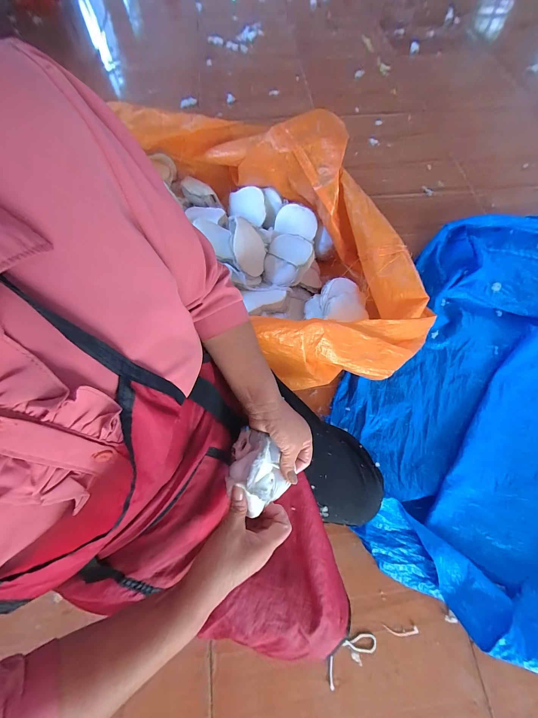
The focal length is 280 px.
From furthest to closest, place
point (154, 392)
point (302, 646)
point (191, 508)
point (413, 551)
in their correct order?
1. point (413, 551)
2. point (302, 646)
3. point (191, 508)
4. point (154, 392)

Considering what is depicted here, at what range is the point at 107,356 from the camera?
0.656ft

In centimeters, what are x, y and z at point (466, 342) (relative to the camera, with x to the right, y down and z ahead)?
(65.6, -5.6, 93.0)

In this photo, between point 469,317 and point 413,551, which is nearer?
point 413,551

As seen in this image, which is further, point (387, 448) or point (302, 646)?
point (387, 448)

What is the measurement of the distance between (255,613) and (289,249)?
846 millimetres

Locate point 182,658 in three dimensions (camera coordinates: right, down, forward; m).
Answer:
(-0.193, 0.668, 0.625)

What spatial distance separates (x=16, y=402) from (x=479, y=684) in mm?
1033

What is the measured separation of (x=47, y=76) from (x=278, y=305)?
673mm

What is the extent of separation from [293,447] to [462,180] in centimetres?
145.8

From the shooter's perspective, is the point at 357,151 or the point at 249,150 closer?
the point at 249,150

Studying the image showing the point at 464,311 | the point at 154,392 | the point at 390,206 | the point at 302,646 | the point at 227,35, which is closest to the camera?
the point at 154,392

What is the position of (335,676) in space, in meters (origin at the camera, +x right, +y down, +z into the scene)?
(0.147, 0.706, 0.622)

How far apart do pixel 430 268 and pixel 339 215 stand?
0.494 metres

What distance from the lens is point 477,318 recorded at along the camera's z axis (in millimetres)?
976

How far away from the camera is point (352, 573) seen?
2.273ft

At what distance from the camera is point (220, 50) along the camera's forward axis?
4.507 ft

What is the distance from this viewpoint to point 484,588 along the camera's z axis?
640 millimetres

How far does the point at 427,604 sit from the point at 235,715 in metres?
0.485

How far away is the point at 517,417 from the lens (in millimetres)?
841

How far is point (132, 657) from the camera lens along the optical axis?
10.34 inches

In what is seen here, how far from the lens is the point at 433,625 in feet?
2.152

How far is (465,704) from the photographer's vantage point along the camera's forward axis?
605mm
